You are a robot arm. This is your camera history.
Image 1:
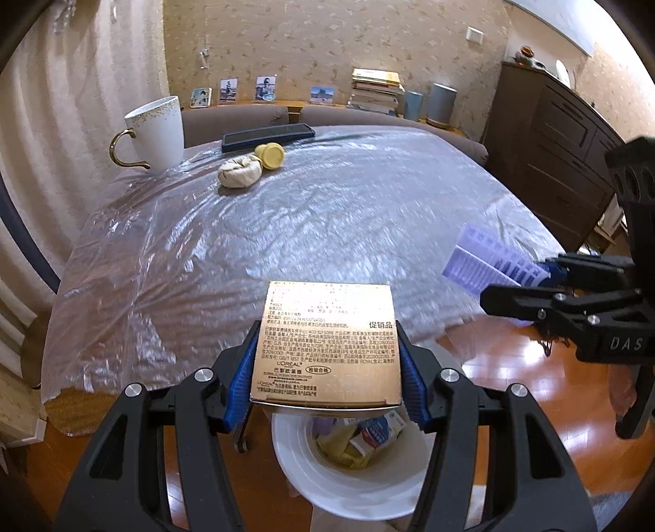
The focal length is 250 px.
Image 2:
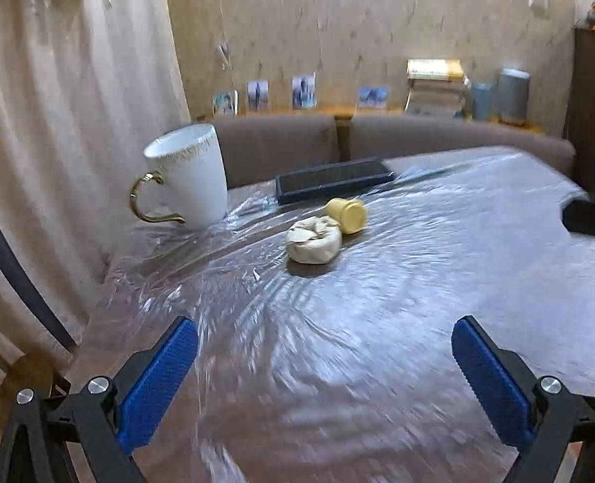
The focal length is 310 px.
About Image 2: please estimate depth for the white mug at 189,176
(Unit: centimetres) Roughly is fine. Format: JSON {"value_cm": 32}
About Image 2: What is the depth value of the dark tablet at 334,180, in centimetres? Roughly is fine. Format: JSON {"value_cm": 40}
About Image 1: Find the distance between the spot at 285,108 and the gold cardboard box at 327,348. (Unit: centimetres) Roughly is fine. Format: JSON {"value_cm": 129}
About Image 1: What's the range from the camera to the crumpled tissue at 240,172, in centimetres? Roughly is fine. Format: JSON {"value_cm": 27}
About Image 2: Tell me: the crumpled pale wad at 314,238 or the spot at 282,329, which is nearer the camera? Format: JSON {"value": "spot at 282,329"}
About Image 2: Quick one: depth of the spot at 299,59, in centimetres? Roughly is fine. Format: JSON {"value_cm": 128}
